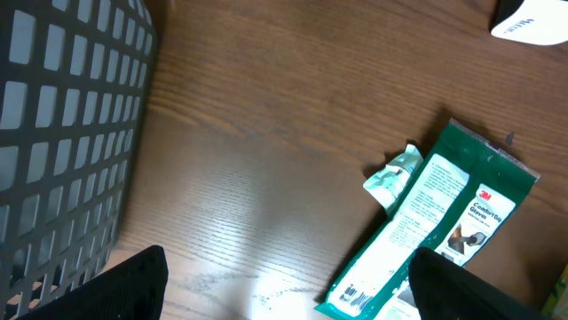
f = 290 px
From the fingertips, the distance to the packet at (385, 185) comes to 11.5 inches.
